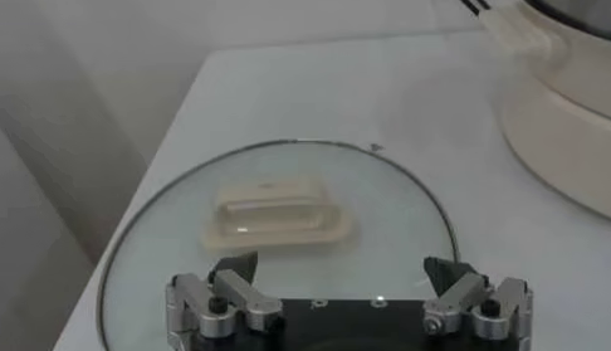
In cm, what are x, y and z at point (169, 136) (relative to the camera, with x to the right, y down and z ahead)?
(-16.2, -4.6, 49.5)

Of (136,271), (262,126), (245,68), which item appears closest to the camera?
(136,271)

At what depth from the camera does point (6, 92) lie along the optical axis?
71.3 centimetres

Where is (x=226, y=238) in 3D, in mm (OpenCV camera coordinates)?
(-60, 48, 323)

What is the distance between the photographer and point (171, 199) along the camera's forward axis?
0.40 metres

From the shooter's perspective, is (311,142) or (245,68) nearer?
(311,142)

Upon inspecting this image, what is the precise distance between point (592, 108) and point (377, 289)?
0.21 m

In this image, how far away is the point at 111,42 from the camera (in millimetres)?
650

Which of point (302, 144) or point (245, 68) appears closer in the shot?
point (302, 144)

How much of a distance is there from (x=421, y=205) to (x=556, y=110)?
136mm

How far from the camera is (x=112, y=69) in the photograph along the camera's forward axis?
681mm

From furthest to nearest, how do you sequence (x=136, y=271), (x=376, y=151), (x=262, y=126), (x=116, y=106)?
(x=116, y=106)
(x=262, y=126)
(x=376, y=151)
(x=136, y=271)

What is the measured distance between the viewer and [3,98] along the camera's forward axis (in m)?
0.72

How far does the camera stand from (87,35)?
0.65m

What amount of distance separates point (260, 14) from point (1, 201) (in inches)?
18.08

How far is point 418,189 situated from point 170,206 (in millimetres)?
233

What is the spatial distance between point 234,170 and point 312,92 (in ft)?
0.57

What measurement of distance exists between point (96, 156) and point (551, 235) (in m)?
0.77

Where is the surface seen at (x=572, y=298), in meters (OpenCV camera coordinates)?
(0.192, 0.089, 0.291)

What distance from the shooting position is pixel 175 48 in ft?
2.15

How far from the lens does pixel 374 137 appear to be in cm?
45.5

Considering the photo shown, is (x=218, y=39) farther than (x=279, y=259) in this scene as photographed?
Yes

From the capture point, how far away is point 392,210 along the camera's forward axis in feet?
1.20
